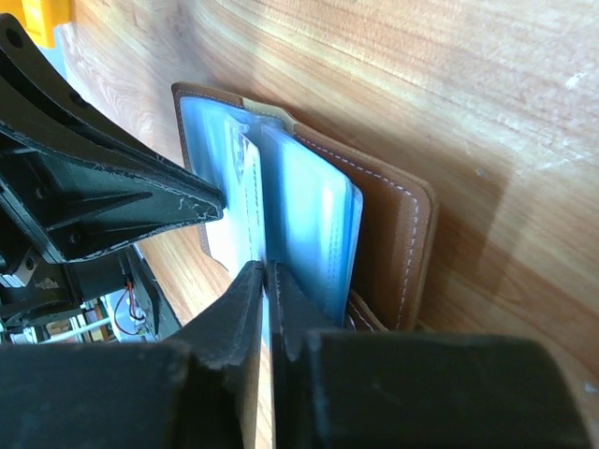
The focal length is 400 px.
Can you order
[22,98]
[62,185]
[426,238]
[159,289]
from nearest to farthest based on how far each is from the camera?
[426,238] < [22,98] < [62,185] < [159,289]

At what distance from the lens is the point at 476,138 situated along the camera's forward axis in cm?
9.3

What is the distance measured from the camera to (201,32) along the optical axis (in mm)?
182

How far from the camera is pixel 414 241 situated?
10.5cm

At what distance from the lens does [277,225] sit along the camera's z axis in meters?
0.14

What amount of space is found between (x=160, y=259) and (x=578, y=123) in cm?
35.6

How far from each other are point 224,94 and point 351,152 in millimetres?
79

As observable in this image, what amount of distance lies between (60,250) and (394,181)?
6.12 inches

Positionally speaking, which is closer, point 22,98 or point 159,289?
point 22,98

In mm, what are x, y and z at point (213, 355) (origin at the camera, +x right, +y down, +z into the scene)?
(-15, 23, 68)

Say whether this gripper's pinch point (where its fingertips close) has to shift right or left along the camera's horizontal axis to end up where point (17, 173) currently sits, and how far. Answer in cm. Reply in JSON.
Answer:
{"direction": "left", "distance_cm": 9.6}

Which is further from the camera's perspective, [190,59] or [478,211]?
[190,59]

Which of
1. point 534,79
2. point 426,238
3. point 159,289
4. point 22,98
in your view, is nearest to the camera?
point 534,79

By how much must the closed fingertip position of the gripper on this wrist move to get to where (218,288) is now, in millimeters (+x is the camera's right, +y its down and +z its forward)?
(-34, 25, 113)

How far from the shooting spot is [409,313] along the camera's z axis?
0.376 ft

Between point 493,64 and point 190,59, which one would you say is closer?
point 493,64

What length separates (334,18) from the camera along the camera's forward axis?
0.380ft

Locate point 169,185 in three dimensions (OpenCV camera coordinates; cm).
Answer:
(-5.8, -1.7, 17.6)

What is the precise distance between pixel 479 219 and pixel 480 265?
1.2 centimetres

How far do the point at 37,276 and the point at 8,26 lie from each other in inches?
12.39

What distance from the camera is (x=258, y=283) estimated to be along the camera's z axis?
12.2 cm

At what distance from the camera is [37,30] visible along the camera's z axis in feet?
1.26

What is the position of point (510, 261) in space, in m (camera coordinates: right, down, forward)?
(0.048, 0.008, 0.095)

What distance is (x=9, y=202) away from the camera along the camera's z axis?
0.15 meters

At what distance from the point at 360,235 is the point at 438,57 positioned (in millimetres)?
52

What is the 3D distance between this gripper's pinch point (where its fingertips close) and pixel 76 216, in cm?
8.7

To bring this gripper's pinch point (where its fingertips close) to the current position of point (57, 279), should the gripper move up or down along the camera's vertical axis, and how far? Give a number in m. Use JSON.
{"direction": "down", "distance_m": 0.042}
